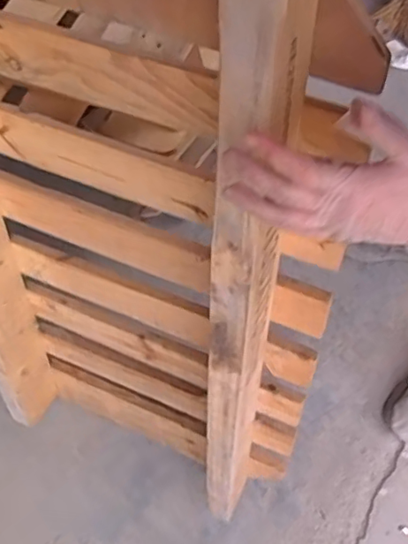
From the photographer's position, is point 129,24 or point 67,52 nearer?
point 129,24

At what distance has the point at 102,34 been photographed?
0.56m

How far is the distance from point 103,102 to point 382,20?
117.0 centimetres

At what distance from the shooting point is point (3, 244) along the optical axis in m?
0.93

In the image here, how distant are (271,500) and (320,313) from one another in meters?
0.61

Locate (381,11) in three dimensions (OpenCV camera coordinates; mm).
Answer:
(516, -757, 1427)

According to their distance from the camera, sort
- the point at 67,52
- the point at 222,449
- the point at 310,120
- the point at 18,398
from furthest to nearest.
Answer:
the point at 18,398, the point at 222,449, the point at 67,52, the point at 310,120

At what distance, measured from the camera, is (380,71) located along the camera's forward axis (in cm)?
45.0

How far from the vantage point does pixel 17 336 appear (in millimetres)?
1056

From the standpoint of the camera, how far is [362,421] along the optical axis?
1173 mm

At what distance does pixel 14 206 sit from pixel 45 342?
0.38 m

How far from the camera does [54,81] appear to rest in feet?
2.07

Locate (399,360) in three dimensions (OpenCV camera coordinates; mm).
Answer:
(440, 196, 1196)

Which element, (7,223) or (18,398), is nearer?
(7,223)

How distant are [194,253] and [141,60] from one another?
27.9 centimetres

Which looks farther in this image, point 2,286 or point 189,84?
point 2,286

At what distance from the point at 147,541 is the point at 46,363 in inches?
16.18

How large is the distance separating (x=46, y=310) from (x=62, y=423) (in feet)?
1.17

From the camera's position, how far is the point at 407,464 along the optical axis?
1138 mm

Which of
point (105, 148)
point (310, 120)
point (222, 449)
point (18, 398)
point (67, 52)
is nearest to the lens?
point (310, 120)

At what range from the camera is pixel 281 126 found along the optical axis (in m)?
0.46

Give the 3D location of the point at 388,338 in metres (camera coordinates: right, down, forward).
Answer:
(0.421, 0.149, 1.212)

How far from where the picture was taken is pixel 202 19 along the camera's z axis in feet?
1.58
